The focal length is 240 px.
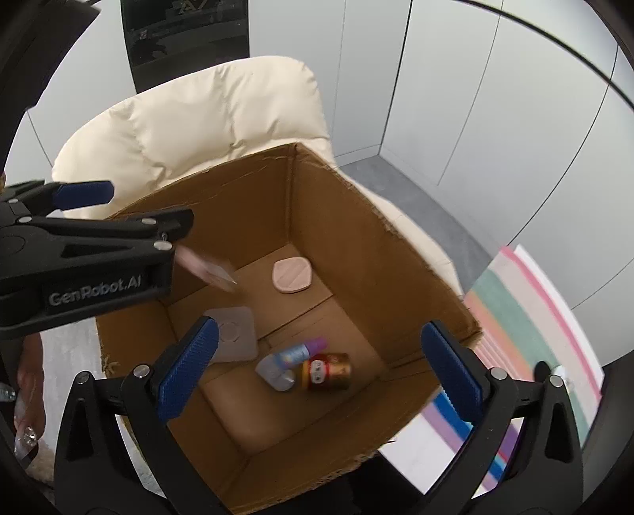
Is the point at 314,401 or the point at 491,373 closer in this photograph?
the point at 491,373

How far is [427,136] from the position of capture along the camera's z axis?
1.02 metres

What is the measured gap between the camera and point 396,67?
910 mm

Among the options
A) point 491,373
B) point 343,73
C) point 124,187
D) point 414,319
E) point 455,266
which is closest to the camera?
point 491,373

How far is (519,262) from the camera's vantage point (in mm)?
424

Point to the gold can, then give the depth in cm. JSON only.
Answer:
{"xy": [327, 370], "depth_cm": 28.4}

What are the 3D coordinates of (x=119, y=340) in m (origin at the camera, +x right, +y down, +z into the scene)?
(-0.179, 0.080, 0.154)

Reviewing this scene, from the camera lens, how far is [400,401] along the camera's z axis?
6.97 inches

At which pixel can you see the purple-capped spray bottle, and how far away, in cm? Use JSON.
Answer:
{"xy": [301, 351], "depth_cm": 33.7}

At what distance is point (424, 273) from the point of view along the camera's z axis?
0.681 ft

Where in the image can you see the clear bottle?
(206, 269)

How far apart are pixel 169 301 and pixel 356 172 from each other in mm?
1140

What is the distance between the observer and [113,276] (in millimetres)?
61

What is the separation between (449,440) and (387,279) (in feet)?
0.90

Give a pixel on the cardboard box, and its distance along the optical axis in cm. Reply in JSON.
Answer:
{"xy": [337, 222], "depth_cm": 29.3}

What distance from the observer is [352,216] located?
0.26m

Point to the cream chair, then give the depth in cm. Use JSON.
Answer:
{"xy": [206, 119], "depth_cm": 34.0}

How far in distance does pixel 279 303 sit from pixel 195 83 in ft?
1.32

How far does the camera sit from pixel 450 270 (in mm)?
326

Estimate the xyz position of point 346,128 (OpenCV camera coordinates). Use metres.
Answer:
(0.142, -0.601, 1.096)

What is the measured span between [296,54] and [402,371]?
949mm

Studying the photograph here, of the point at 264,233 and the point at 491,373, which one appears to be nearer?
the point at 491,373
